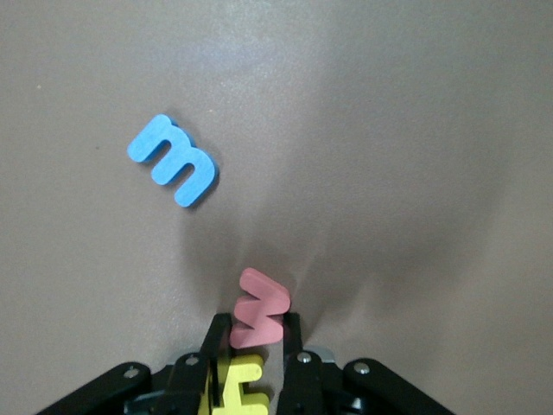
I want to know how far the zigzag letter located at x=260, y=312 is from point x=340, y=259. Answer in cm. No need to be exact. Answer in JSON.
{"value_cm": 4}
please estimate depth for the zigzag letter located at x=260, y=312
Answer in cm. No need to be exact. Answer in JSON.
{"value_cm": 15}
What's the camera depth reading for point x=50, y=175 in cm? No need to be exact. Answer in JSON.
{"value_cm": 15}
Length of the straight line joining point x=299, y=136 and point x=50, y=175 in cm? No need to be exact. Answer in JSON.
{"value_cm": 11}
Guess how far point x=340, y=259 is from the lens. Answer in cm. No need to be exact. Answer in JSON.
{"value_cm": 15}
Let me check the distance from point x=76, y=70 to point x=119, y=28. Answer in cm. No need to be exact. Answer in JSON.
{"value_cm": 3}
